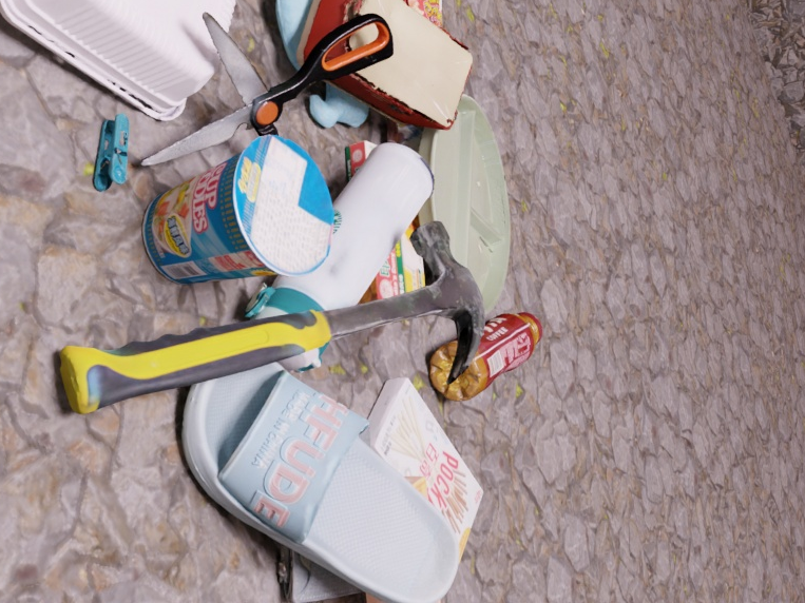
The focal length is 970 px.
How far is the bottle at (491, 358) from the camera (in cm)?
99.4
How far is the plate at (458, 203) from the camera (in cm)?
100.6
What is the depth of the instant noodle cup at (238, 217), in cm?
67.8
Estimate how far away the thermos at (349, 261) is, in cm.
79.3
